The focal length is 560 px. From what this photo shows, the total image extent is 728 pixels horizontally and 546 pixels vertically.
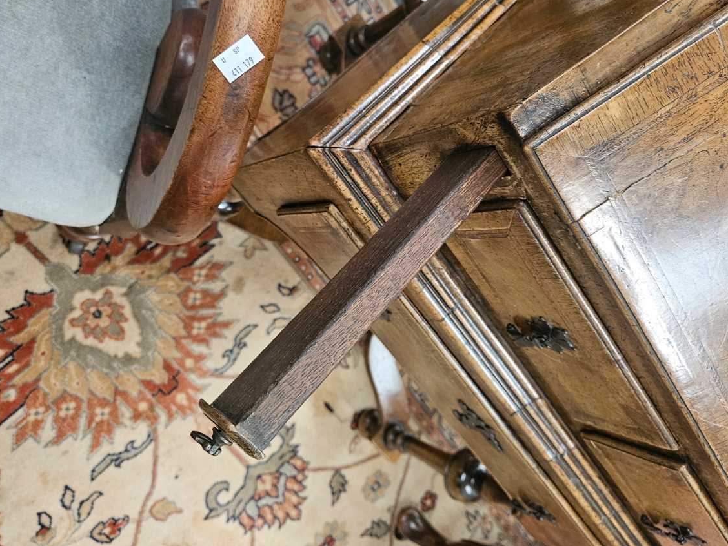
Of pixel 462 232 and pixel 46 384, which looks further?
pixel 46 384

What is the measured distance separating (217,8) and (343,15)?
158cm

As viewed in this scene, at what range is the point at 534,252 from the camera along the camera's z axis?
0.70 meters

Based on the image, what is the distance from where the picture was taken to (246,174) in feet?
3.74

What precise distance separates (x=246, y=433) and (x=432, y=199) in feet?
1.06

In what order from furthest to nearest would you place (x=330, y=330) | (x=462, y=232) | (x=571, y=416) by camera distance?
1. (x=571, y=416)
2. (x=462, y=232)
3. (x=330, y=330)

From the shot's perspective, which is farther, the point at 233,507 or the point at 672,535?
the point at 233,507

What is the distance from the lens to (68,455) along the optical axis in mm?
1445

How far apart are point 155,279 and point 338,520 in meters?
1.01

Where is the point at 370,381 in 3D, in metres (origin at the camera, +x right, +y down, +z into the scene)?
(0.02, 0.38, 1.98)

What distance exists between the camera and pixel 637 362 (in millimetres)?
755

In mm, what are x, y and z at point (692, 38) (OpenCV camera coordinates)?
(334, -239, 572)

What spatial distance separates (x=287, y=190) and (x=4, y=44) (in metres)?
0.46

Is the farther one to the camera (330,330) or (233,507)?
(233,507)

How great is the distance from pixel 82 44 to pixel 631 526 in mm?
1304

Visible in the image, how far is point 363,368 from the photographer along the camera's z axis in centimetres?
202

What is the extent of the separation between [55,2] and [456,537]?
213cm

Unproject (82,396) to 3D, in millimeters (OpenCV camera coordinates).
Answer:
(-723, 317, 1451)

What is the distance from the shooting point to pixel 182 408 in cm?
162

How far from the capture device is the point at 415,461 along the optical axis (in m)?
2.15

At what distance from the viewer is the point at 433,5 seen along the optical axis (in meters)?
1.22

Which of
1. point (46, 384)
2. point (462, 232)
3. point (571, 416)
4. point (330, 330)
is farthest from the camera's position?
point (46, 384)

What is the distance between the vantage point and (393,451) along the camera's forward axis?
78.6 inches
